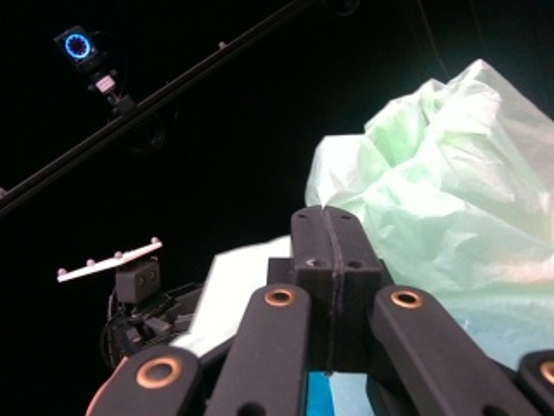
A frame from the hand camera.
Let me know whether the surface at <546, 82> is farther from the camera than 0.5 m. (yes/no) yes
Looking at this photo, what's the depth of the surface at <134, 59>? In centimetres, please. 92.5 cm
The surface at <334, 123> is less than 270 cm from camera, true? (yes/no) yes
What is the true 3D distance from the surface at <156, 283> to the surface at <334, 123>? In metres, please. 1.007 m
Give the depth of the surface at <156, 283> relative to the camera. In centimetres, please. 37.7 cm
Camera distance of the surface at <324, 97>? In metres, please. 1.223 m
